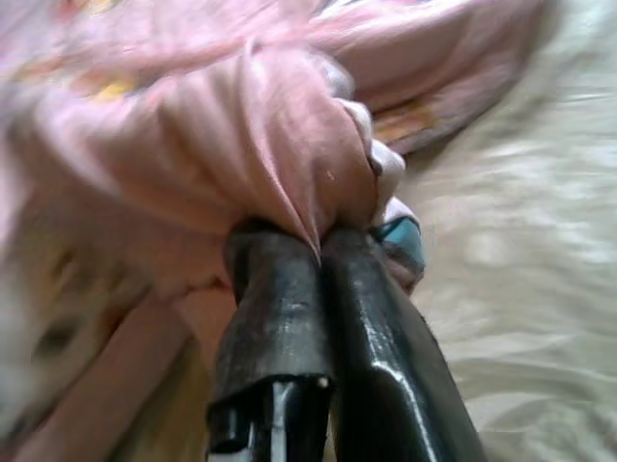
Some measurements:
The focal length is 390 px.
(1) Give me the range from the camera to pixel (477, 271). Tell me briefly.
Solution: Looks like 313 mm.
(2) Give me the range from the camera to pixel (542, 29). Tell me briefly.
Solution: Looks like 443 mm.
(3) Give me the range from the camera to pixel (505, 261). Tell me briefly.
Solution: Looks like 314 mm.
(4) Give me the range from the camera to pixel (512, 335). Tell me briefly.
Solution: Looks like 284 mm.
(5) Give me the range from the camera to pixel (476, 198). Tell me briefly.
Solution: Looks like 349 mm.
